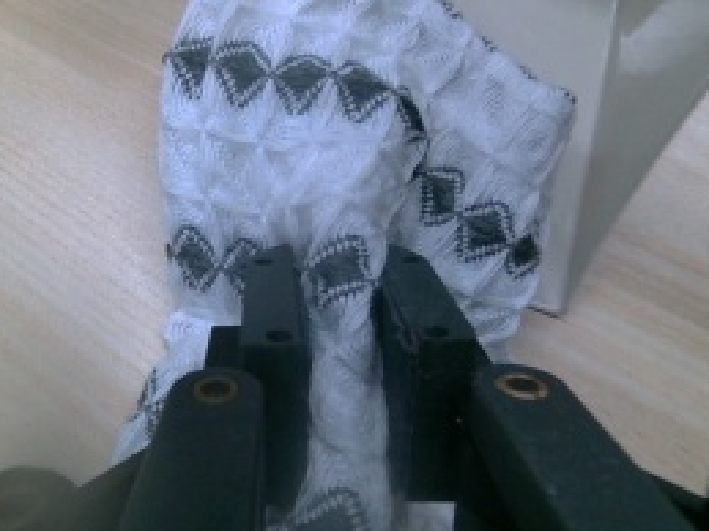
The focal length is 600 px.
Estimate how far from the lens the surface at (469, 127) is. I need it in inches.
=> 3.9 inches
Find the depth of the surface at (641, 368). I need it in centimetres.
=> 12.8 centimetres
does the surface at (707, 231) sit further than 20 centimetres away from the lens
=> No
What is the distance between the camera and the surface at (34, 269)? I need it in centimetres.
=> 11.8 centimetres
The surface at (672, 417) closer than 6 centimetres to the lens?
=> No
